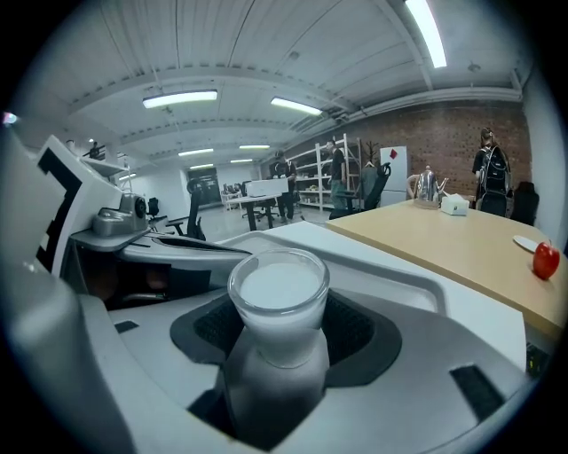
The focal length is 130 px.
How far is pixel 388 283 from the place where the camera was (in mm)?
147

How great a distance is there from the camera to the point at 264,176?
594.6cm

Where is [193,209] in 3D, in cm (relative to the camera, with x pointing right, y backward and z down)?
(-100.2, -130.7, -14.7)

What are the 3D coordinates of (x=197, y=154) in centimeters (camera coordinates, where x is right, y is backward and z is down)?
(-384.1, -496.2, -303.1)

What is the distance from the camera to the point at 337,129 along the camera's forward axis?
335.1 cm

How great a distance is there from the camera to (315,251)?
0.764 feet

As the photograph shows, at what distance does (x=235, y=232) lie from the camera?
2902 mm

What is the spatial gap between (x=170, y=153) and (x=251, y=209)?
4.646m

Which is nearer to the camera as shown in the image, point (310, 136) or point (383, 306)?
point (383, 306)

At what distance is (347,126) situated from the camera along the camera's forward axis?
10.050ft

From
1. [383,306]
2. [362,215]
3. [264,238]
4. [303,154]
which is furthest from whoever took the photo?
[303,154]

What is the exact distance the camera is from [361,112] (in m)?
2.320

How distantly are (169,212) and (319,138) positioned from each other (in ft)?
22.786

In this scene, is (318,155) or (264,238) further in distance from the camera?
(318,155)

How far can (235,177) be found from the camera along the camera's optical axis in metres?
5.610

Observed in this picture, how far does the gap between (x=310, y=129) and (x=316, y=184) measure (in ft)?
5.988

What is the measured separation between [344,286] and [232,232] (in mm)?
3048
